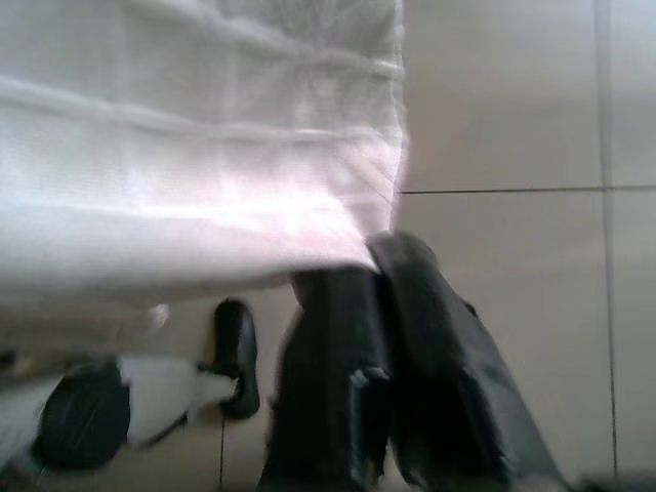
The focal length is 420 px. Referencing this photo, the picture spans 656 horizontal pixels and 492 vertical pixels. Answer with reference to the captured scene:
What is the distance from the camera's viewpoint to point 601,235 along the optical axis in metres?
0.58

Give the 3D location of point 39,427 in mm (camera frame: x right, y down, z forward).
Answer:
(-186, 120, 266)

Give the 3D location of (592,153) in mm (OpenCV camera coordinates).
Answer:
(371, -125, 579)

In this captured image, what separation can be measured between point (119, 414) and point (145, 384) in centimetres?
3.7

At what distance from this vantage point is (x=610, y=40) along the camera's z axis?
57.7 cm

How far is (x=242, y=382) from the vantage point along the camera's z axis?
1.817 feet

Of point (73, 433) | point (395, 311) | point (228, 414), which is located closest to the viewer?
point (395, 311)

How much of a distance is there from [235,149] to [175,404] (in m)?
0.37

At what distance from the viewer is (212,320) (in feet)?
2.02

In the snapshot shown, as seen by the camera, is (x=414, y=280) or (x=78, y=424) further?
(x=78, y=424)

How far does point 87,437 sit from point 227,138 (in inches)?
11.22

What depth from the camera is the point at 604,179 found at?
575mm

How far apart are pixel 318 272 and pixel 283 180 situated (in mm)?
37

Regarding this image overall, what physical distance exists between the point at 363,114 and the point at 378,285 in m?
0.06

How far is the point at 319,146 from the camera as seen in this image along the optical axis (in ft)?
0.36

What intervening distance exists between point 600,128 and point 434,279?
644 millimetres

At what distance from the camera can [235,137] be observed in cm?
9.8

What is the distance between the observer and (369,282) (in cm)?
6.9

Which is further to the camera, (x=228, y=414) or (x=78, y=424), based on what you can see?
(x=228, y=414)

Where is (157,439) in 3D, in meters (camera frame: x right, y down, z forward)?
(-0.154, 0.177, 0.370)

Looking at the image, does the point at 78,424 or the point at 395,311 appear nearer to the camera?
the point at 395,311

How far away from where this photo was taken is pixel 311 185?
0.343 ft

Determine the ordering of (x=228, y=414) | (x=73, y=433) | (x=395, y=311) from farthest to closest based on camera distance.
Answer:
(x=228, y=414)
(x=73, y=433)
(x=395, y=311)
